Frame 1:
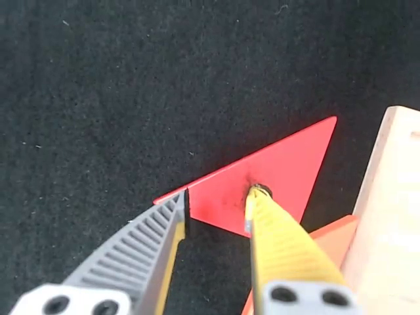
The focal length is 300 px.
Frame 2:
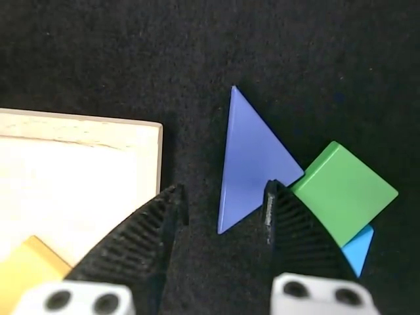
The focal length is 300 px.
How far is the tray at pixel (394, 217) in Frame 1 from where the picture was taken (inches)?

Roughly 6.0 in from the viewpoint.

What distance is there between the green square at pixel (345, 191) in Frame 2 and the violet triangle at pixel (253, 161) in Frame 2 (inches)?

Roughly 1.6 in in a straight line.

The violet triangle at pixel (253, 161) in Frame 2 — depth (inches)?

It's 4.9 in away.

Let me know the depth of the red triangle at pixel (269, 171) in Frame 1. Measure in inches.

5.8 in or so.

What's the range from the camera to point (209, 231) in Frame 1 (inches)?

Close to 5.9 in.

